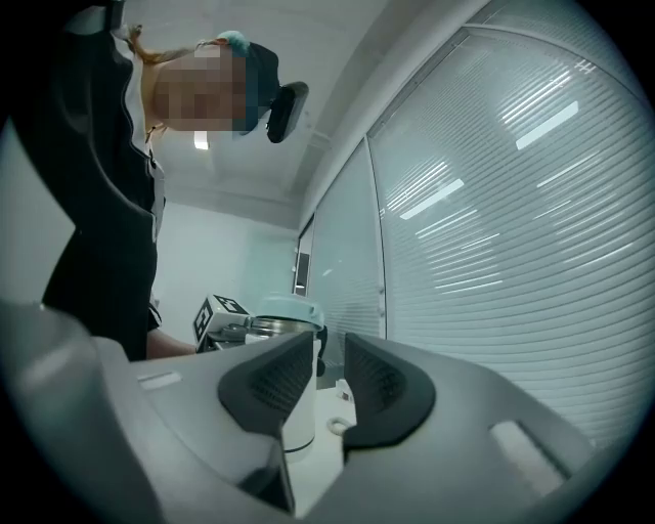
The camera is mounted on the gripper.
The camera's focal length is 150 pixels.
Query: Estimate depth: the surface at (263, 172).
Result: 256.8 cm.
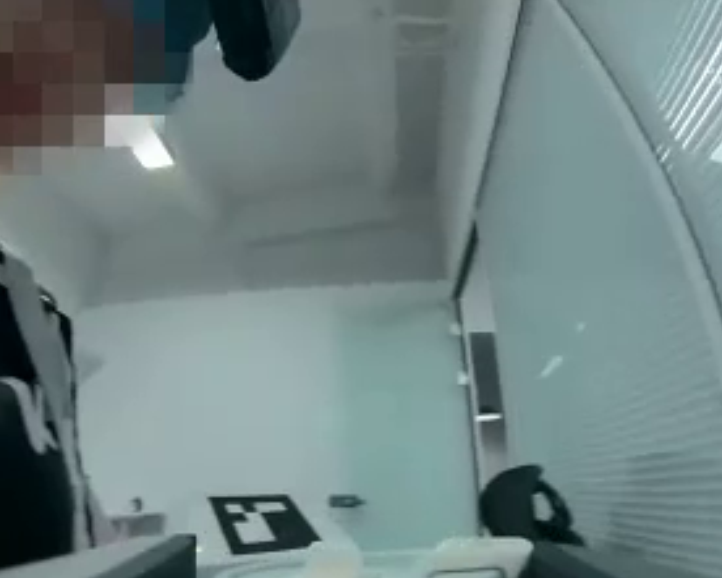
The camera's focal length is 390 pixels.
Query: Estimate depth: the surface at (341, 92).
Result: 253.8 cm.
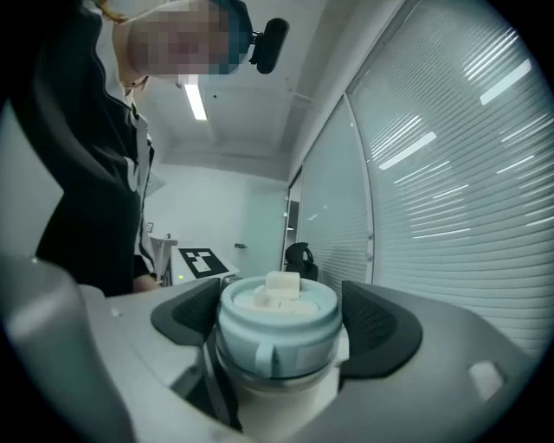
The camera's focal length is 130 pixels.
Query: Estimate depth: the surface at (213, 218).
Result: 232.4 cm.
